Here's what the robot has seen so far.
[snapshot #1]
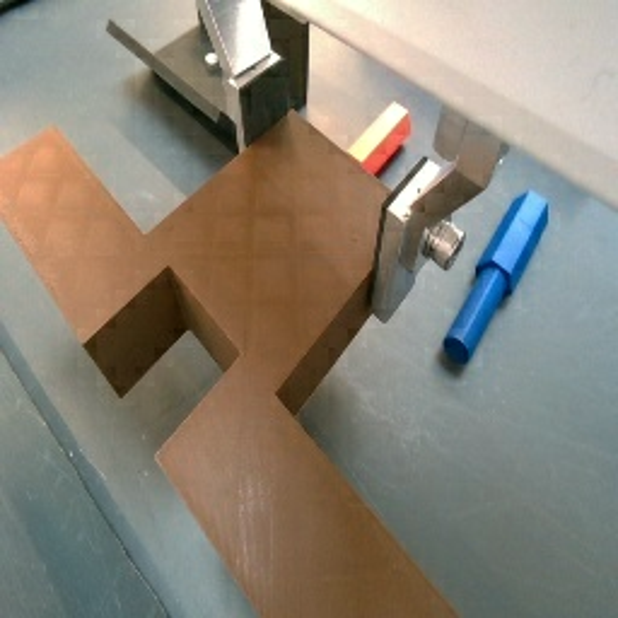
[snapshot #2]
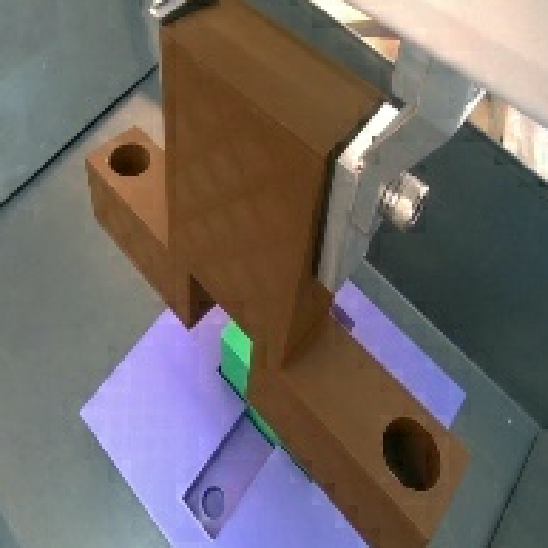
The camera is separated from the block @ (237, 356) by thirty-three centimetres.
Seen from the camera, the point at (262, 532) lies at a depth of thirty-three centimetres.
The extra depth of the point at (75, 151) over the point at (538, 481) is eleven centimetres.
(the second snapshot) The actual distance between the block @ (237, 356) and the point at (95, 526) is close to eighteen centimetres.
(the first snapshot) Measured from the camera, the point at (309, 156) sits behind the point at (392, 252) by three centimetres.
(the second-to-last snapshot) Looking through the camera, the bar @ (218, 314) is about twelve centimetres away.
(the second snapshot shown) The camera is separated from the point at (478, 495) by forty-one centimetres.
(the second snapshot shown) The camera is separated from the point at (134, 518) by thirty-seven centimetres.
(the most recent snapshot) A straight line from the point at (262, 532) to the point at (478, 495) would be twenty-one centimetres long.
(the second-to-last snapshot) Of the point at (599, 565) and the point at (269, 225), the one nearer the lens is the point at (269, 225).
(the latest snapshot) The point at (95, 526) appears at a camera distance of thirty-seven centimetres.
